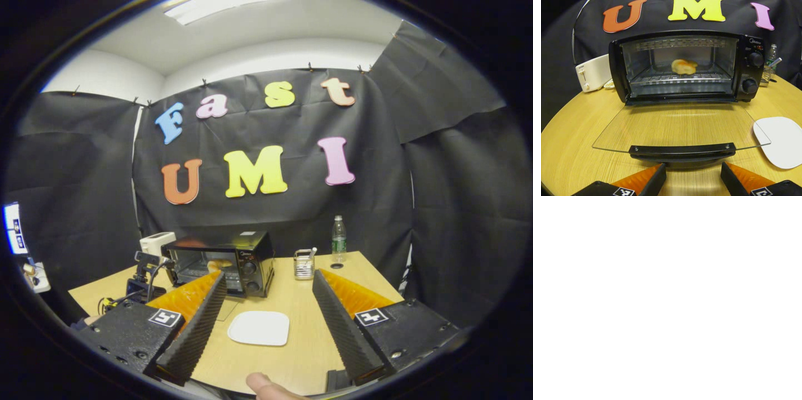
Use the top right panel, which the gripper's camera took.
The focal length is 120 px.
Estimate how far the open oven at (685, 66) lies from the surface at (668, 26) in the physical scene. Give it in centimetres. Just the number. -> 52.3
Estimate how far the surface at (763, 66) lies from the surface at (625, 140) in the physical scene. Give it in centimetres. Just the number. -> 34.9
Estimate how far the surface at (742, 87) lies from the surface at (706, 146) in the physical scene. Give it in centimetres. Just the number. -> 19.3
Estimate how far the surface at (653, 168) lies from the surface at (766, 169) in the physical scene. Give it in centimetres. Just the number. -> 16.9
Report the depth value at the open oven at (685, 66). Give it in centimetres. Just the number. -> 29.2
depth check: the surface at (668, 26) beyond the surface at (625, 140)? -> Yes.
Please identify which of the surface at (653, 168) and the surface at (742, 87) is nearest the camera. -> surface at (653, 168)
